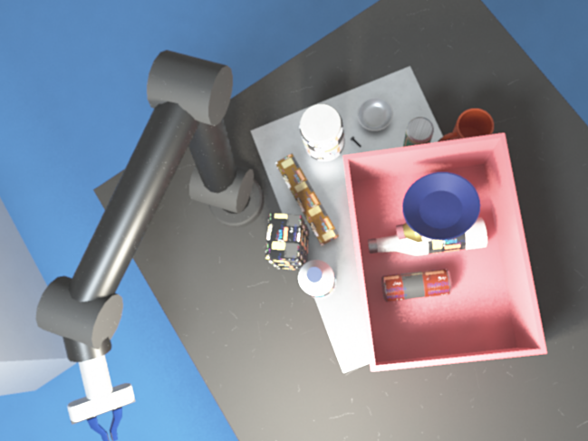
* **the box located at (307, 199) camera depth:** 4 feet
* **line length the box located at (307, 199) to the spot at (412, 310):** 1 foot
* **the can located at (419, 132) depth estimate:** 4 feet
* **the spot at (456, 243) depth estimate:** 4 feet
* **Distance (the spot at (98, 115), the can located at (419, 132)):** 5 feet
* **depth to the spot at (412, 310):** 4 feet
